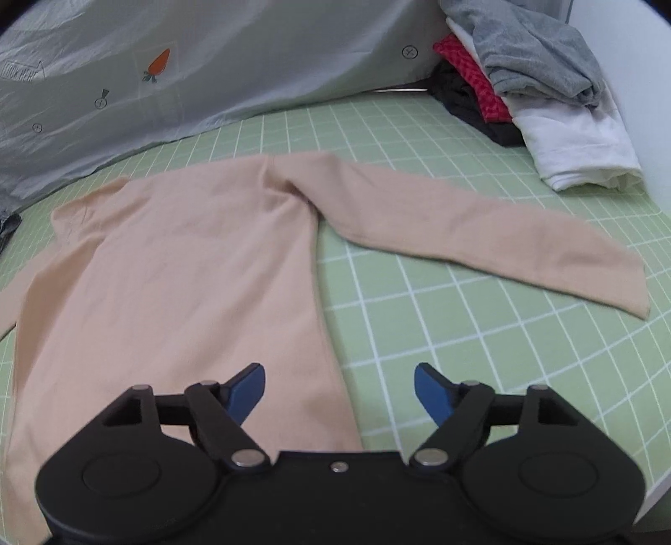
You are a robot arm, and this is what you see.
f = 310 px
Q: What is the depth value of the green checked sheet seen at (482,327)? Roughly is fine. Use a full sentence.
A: Seen from the camera, the green checked sheet seen at (482,327) lies at a depth of 21 cm.
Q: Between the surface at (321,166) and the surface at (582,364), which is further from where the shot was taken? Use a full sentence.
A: Looking at the surface at (582,364) and the surface at (321,166), the one further back is the surface at (321,166).
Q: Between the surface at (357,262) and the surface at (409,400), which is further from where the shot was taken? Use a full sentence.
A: Measured from the camera, the farther of the surface at (409,400) and the surface at (357,262) is the surface at (357,262).
